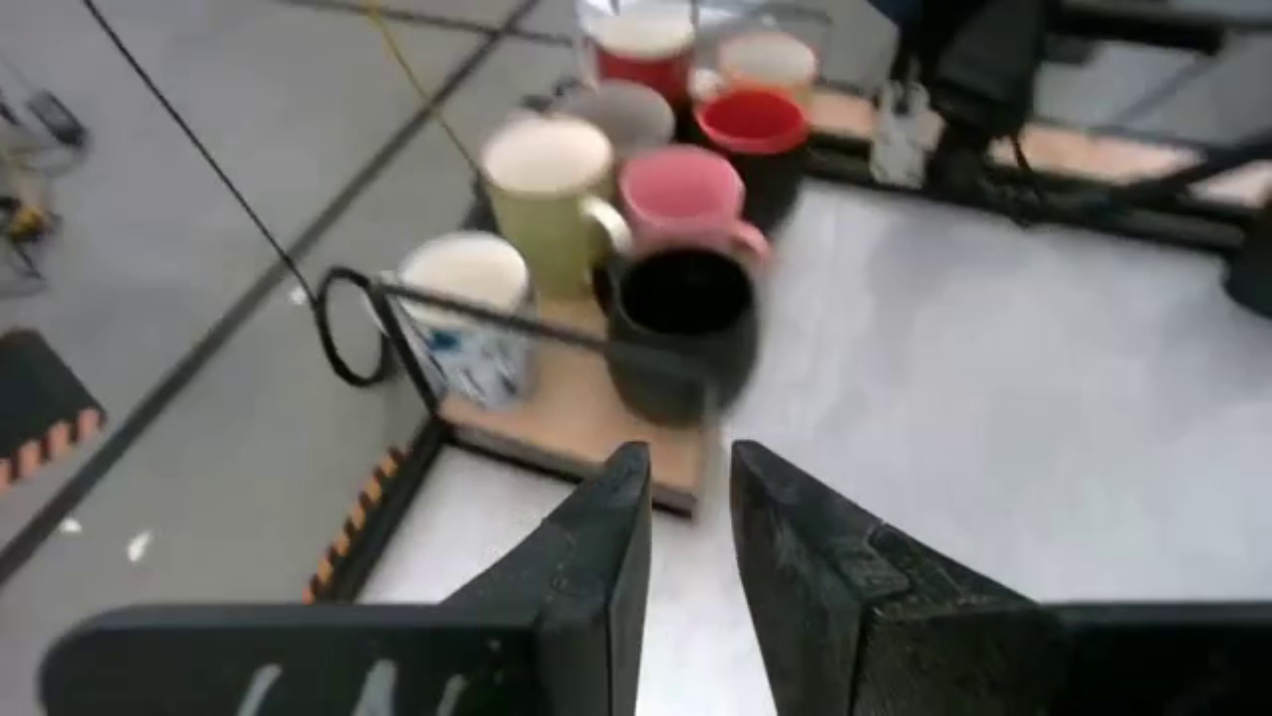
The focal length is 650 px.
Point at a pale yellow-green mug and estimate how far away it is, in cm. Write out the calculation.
Position in the image: (549, 152)
Edge pixels: (538, 116), (578, 297)
Size in pixels = √((578 - 538)² + (297 - 116)²) = 185 px
True size ≈ 14.0 cm
Distance from the camera = focal length × true size / size in pixels = 650 × 14.0 / 185 = 49.2 cm
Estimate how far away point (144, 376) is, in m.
1.607
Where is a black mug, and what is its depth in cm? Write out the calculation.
Position in the image: (672, 291)
Edge pixels: (668, 247), (692, 422)
Size in pixels = √((692 - 668)² + (422 - 247)²) = 177 px
True size ≈ 11.5 cm
Distance from the camera = focal length × true size / size in pixels = 650 × 11.5 / 177 = 42.2 cm
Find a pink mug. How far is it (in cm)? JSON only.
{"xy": [682, 189], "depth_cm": 48.7}
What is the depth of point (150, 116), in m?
2.330
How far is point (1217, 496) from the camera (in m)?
0.477
